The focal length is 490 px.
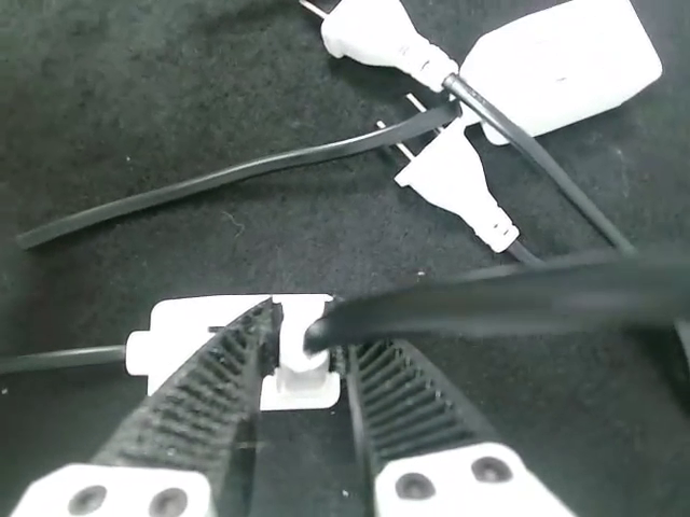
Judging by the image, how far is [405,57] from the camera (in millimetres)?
135

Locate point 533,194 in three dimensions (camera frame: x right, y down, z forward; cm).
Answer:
(5.9, -1.8, 14.9)

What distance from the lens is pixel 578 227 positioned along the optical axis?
0.15 m

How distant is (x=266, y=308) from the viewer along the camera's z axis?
0.12 meters

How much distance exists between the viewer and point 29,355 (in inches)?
5.50

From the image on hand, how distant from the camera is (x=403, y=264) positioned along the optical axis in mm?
145

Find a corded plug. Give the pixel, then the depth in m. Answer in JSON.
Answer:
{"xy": [300, 358], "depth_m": 0.118}

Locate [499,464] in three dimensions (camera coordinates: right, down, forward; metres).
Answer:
(0.026, 0.035, 0.080)

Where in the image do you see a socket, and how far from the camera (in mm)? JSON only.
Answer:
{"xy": [185, 321], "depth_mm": 128}

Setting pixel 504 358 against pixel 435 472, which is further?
pixel 504 358

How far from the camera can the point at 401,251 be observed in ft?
0.48

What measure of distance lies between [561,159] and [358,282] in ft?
0.24

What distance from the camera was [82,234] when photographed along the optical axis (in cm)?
14.3

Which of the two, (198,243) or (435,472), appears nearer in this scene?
(435,472)

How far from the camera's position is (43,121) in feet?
0.48

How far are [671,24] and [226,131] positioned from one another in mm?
148

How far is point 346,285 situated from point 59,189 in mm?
89

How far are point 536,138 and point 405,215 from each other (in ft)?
0.15
